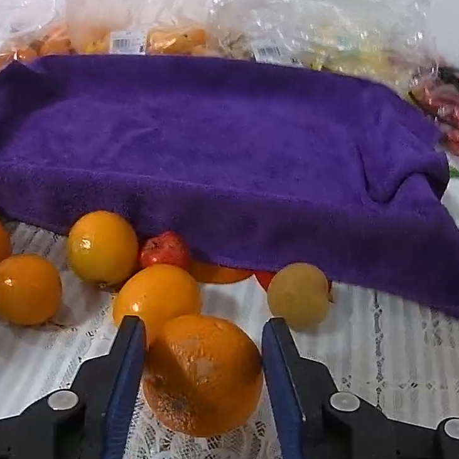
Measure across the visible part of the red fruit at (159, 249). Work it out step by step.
Real span ~ 2.1 cm
Edge pixels: (141, 248), (188, 251)
Apparent span = sqrt((188 - 141)**2 + (251 - 248)**2) = 47 px
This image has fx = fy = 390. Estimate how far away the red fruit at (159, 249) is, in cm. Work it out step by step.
Distance from the camera = focal length * real span / apparent span = 390 * 2.1 / 47 = 17.4 cm
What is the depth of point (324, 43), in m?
0.31
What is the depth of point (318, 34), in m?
0.30
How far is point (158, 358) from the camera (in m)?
0.11
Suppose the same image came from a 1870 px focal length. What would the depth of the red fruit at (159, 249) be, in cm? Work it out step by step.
Distance from the camera = focal length * real span / apparent span = 1870 * 2.1 / 47 = 83.6 cm
